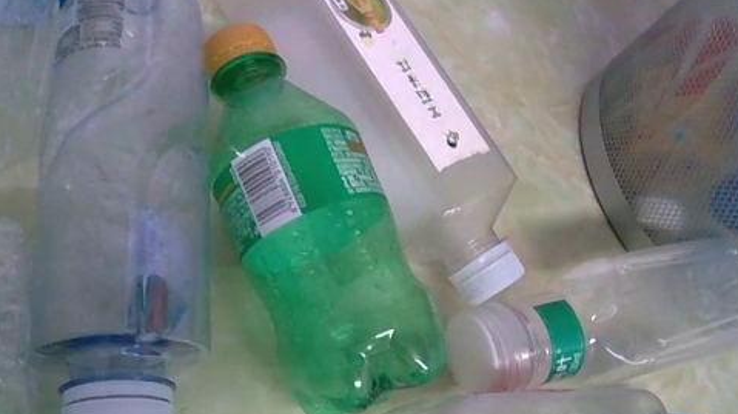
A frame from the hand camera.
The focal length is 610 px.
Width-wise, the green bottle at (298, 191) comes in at 2.2 inches.
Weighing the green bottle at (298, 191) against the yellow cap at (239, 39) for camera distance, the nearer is the green bottle.
